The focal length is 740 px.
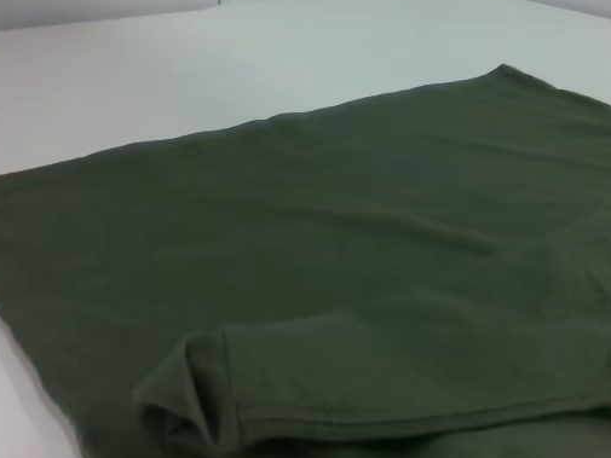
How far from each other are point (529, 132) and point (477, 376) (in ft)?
1.032

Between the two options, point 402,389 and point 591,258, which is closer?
point 402,389

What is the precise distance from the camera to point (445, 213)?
43.8 cm

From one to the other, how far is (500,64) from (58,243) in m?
0.511

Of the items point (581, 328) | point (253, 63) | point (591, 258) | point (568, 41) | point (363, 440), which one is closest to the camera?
point (363, 440)

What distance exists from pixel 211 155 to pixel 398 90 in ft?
0.738

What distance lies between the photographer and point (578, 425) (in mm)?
278

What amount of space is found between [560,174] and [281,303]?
23.6 centimetres

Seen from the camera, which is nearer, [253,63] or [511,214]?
[511,214]

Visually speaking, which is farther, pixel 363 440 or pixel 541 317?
pixel 541 317

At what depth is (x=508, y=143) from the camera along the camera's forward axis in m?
0.543

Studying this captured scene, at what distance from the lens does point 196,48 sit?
30.62 inches

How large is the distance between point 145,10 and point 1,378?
2.369ft

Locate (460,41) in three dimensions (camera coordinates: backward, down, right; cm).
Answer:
(-83.1, -21.0, 17.3)

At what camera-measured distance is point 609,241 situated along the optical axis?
0.398 m

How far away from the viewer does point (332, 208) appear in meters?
0.443

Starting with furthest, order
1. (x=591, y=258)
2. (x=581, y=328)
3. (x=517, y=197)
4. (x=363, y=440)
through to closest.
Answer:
(x=517, y=197)
(x=591, y=258)
(x=581, y=328)
(x=363, y=440)

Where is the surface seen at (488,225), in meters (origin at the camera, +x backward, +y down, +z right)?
(-0.424, -0.002, 0.105)

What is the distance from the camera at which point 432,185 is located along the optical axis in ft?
1.554

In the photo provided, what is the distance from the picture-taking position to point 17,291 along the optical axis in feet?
1.174

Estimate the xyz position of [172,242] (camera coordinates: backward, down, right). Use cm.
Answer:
(-40.5, 0.7, -7.3)

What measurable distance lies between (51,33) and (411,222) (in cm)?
56.4

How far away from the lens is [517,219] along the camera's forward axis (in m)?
0.430
